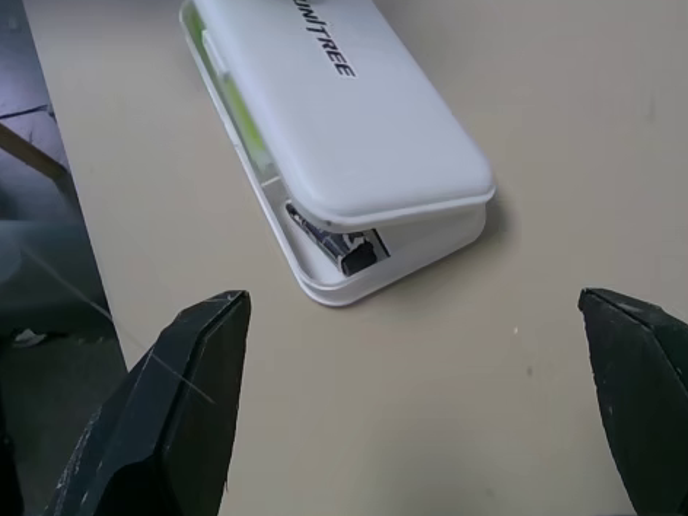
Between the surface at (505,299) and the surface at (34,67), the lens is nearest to the surface at (505,299).
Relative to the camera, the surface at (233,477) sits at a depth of 212 mm.
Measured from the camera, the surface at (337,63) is 240 mm away.
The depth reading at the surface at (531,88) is 274 mm.
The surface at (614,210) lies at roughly 238 mm from the camera.
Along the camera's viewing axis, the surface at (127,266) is 261 mm out.
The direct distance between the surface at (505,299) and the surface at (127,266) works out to 165 mm.
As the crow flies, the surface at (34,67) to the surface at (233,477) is 1599 mm.
